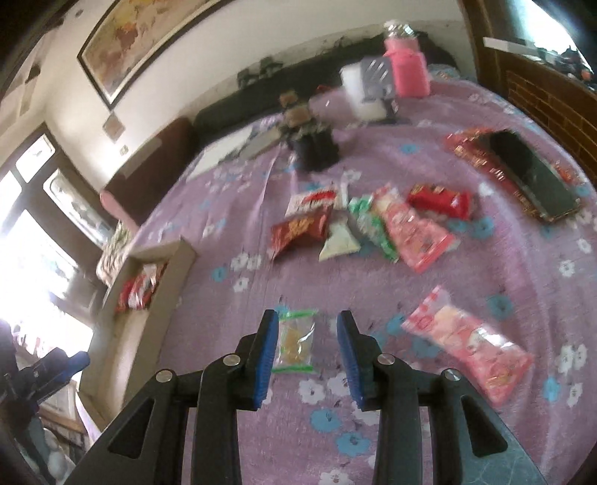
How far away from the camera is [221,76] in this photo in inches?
49.02

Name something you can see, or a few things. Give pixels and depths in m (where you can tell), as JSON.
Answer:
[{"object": "pink packet", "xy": [470, 344], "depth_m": 0.104}, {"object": "white container", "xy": [360, 89], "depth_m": 0.297}, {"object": "red packet", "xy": [492, 169], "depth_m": 0.179}, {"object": "box", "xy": [163, 276], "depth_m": 0.243}, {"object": "pink bottle", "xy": [406, 63]}]

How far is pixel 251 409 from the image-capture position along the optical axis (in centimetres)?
6.9

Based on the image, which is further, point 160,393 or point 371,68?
point 371,68

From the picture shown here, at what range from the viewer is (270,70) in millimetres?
1115

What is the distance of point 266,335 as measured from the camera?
0.326 feet

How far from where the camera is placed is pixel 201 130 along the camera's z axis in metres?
1.428

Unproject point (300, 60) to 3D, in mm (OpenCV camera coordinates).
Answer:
(-22, -1295, 1111)

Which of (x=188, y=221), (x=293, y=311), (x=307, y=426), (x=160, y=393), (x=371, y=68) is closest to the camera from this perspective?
(x=160, y=393)

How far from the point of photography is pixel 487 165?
7.23 inches

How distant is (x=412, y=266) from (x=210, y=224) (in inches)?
11.56

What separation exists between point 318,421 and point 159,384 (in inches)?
4.42

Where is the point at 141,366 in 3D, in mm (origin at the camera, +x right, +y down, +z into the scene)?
(-183, 124, 188)

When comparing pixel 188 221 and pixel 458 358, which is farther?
pixel 188 221

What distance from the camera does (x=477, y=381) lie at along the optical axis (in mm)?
97

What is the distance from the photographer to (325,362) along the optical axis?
0.155m

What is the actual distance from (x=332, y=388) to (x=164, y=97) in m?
2.255

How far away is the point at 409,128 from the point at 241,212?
27.5cm
